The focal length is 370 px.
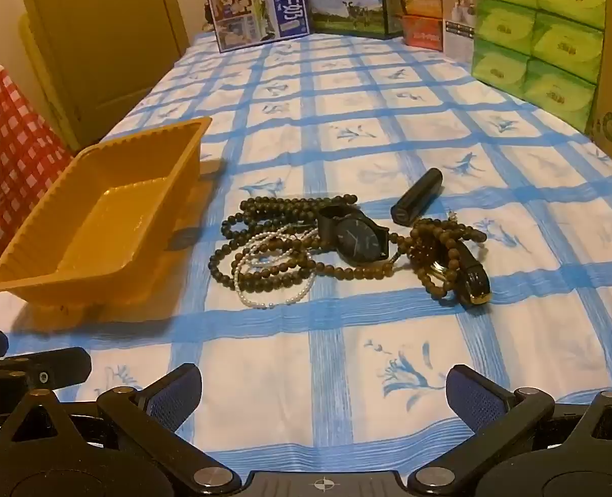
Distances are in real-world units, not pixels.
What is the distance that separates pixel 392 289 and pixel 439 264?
4.3 centimetres

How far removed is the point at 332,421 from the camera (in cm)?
21.7

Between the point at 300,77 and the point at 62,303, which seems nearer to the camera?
the point at 62,303

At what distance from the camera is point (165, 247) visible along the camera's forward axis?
0.37 metres

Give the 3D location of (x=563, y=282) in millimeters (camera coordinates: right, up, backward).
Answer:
(208, -24, -255)

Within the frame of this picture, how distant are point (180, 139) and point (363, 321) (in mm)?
324

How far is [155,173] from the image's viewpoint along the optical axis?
0.47 m

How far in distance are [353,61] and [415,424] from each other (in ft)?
2.44

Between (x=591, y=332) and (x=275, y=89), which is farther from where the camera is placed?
(x=275, y=89)

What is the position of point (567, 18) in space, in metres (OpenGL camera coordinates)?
(0.366, 0.342, -0.369)

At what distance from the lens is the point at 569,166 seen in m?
0.37

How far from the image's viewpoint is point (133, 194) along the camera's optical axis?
465mm

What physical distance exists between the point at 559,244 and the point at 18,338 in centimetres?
53.9

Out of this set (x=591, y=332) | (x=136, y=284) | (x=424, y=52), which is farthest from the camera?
(x=424, y=52)

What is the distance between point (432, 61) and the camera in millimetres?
685

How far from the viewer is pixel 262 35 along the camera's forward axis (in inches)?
39.56

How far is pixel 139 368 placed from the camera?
266 millimetres

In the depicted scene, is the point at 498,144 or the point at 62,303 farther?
the point at 498,144

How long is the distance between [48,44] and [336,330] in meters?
2.48

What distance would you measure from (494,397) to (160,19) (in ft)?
7.20

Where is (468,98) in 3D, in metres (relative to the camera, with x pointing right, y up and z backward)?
(0.256, 0.244, -0.534)

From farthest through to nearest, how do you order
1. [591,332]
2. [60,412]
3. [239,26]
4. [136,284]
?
[239,26], [136,284], [591,332], [60,412]

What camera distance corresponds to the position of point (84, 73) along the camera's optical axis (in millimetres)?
1814
